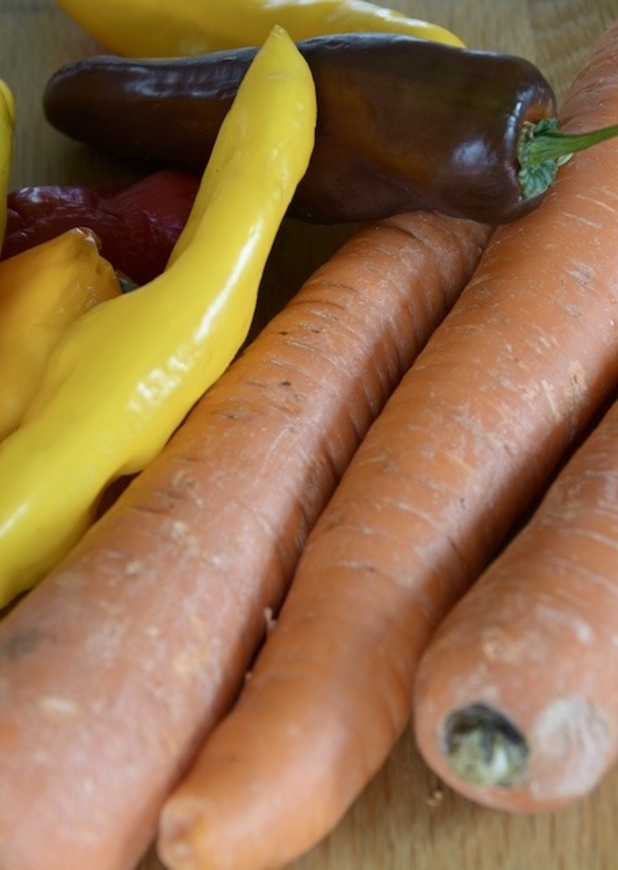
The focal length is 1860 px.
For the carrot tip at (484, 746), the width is 1.3 cm.
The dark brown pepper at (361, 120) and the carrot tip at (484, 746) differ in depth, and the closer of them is the carrot tip.
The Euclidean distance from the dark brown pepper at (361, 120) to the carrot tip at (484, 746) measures 12.8 cm.
